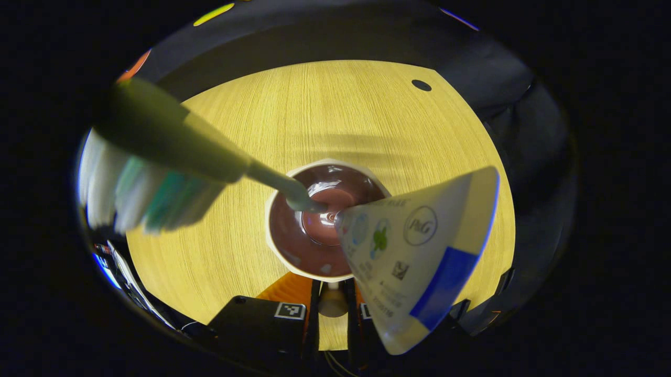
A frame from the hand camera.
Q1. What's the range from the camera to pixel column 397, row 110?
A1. About 26.4 cm.

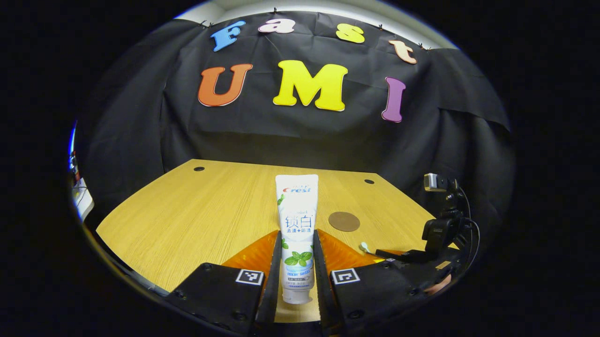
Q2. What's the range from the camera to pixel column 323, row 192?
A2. About 48.9 cm.

